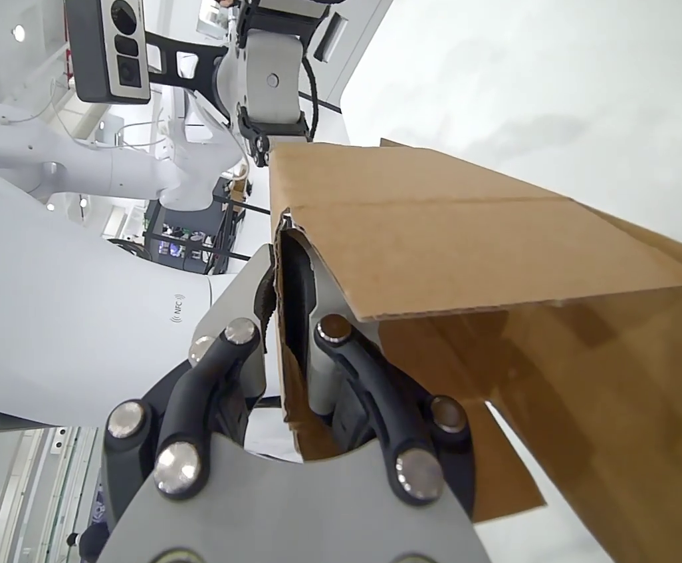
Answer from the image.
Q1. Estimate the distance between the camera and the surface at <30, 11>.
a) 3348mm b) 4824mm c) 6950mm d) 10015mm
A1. a

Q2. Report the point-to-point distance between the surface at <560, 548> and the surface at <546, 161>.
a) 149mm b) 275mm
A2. b

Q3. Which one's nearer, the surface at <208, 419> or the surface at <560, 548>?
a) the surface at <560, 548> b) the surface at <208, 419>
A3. b

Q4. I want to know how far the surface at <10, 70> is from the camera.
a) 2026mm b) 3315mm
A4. b

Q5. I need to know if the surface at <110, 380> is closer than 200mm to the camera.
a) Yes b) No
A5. b

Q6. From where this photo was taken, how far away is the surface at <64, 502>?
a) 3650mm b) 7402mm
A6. a

